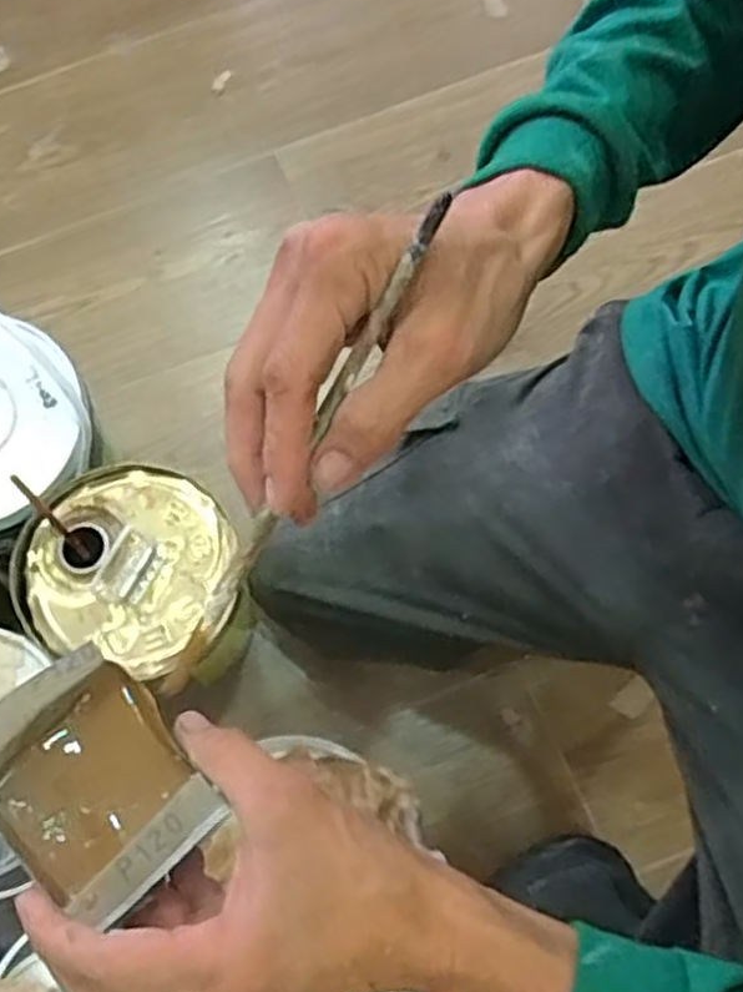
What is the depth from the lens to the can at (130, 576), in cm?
74.2
